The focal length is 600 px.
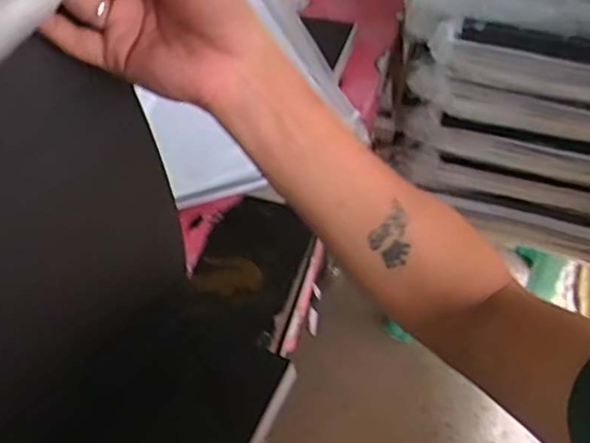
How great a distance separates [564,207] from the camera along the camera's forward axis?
3.660 feet

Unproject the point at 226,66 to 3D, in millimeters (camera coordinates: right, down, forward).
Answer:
(-38, -86, 336)

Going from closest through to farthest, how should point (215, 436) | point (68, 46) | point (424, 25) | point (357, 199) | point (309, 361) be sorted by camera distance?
point (68, 46) → point (357, 199) → point (215, 436) → point (424, 25) → point (309, 361)

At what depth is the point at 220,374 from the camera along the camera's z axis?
65.5 cm

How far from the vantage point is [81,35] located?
338 mm

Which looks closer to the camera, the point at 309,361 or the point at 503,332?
the point at 503,332

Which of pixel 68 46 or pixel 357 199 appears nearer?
pixel 68 46

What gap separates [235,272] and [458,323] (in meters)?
0.41

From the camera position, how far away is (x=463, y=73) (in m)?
0.97

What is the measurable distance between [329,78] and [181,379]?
503 mm

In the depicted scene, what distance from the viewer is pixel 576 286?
1.80 metres

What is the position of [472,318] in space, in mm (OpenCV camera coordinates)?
(116, 63, 389)

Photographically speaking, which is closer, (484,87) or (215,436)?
(215,436)

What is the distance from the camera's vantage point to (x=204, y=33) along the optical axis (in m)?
0.33

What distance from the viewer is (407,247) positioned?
37.9 centimetres

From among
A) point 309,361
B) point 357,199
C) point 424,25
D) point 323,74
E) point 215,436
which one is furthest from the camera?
point 309,361

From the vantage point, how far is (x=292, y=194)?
37.0 cm

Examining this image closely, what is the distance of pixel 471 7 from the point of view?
0.93 m

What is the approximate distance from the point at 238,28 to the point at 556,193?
0.92m

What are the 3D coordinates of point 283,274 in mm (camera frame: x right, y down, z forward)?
(-14, 65, 738)

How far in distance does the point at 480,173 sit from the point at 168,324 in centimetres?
69.2

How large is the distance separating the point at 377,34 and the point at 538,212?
1.499ft
